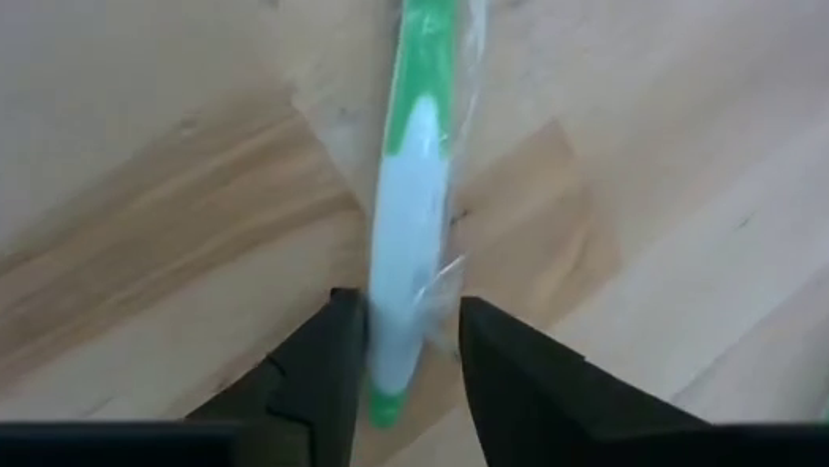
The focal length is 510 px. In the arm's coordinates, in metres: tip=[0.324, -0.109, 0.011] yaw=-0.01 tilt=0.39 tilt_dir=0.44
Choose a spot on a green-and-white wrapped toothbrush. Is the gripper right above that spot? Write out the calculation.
Green-and-white wrapped toothbrush: at (416, 143)
Spot straight below the gripper: (411, 316)
Offset right in the image: about 0.000 m
Offset up in the image: about 0.036 m
Image right, in the arm's axes = (cos(yaw), sin(yaw)) = (cos(-0.01), sin(-0.01)) = (1.000, -0.010)
Image up, in the arm's axes = (-sin(yaw), cos(yaw)) = (0.010, 1.000)
Move = offset right * image right + offset up * image up = 0.000 * (1.000, -0.010) + 0.036 * (0.010, 1.000) = (0.000, 0.036) m
Goal = tip + move = (0.324, -0.109) + (0.000, 0.036) = (0.324, -0.073) m
Distance to move = sqrt(0.000^2 + 0.036^2) = 0.036 m
Lined up (within 0.02 m)? 0.036 >= 0.02, so no
